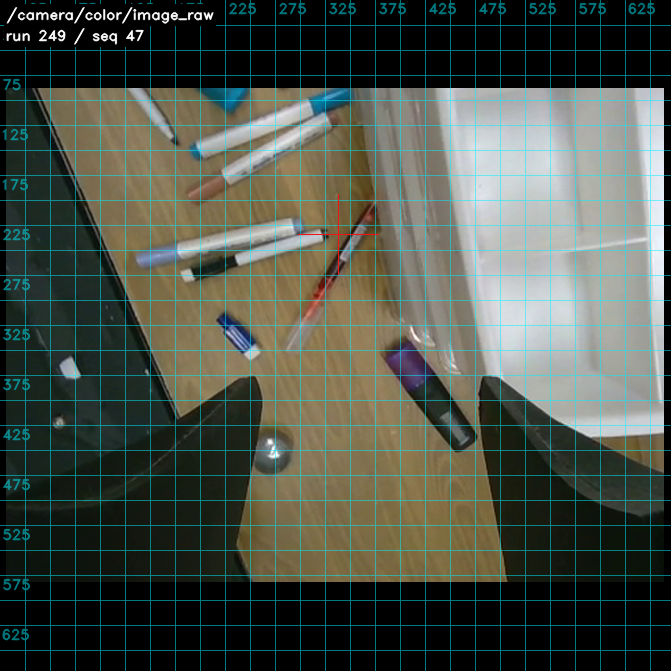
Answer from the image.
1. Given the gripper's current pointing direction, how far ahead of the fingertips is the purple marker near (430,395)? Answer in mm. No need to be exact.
148
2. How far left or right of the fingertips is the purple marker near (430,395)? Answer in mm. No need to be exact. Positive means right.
+40
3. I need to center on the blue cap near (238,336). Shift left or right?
left
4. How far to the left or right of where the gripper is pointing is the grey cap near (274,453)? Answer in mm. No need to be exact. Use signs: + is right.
-84
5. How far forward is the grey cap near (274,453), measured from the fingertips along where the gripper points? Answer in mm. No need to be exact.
109
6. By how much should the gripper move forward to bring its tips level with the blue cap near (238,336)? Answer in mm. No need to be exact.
170
